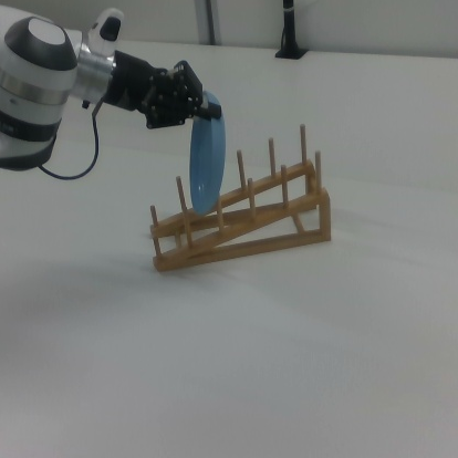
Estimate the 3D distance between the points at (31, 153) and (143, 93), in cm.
18.2
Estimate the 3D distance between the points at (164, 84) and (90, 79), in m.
0.11
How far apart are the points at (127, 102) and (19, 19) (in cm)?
17.8
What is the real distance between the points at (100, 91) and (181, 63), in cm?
12.1
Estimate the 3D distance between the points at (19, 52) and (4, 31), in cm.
6.3
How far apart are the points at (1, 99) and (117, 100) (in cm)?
18.1
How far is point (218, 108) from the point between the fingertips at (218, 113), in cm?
1.8
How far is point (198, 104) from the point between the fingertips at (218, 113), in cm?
4.5
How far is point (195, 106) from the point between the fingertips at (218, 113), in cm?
4.7
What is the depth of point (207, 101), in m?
0.99
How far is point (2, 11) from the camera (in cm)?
86.1
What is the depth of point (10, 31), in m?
0.81
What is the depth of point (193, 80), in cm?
94.4
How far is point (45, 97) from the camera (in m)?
0.80
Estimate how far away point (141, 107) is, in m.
0.98
